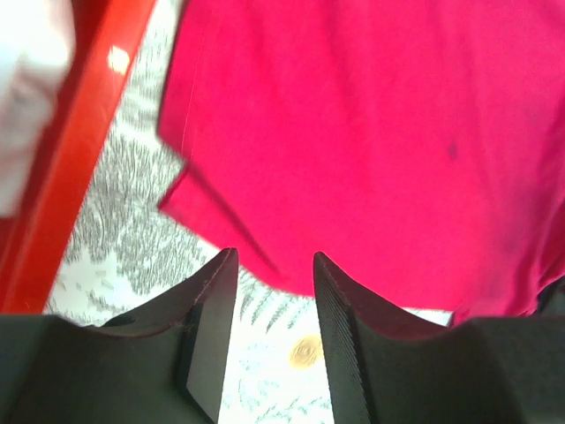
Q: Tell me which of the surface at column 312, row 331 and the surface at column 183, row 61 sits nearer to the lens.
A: the surface at column 183, row 61
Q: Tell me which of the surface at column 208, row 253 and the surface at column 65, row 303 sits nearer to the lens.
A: the surface at column 65, row 303
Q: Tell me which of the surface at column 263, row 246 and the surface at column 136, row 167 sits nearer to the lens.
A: the surface at column 136, row 167
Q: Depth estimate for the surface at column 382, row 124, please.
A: around 290 mm
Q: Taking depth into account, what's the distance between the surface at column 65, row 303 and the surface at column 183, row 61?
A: around 164 mm
